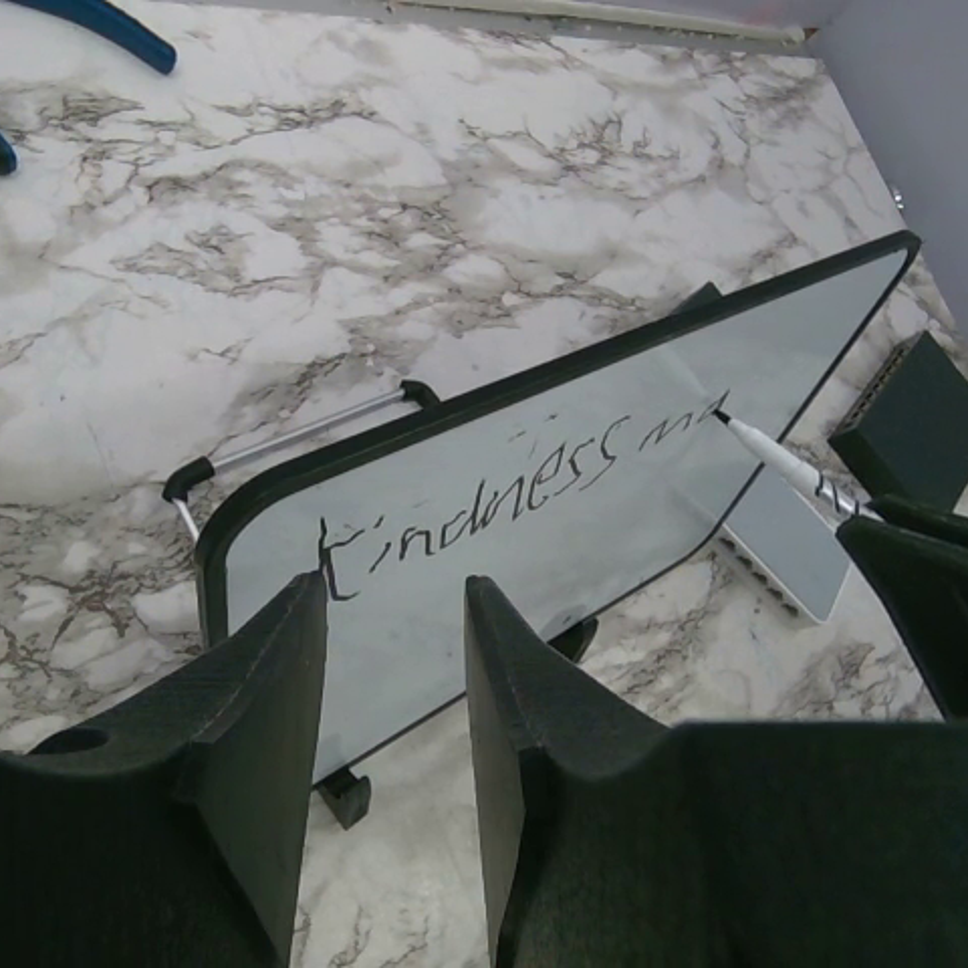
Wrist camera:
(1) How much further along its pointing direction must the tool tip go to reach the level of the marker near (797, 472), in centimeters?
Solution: The remaining forward travel before the fingers are even with the marker near (797, 472) is 10.7 cm.
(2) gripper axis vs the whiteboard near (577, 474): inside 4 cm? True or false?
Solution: false
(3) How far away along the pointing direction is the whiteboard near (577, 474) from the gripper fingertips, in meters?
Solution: Only counting the approach direction, the whiteboard near (577, 474) is forward of the fingertip plane by 0.088 m.
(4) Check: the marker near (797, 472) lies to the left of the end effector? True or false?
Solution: false
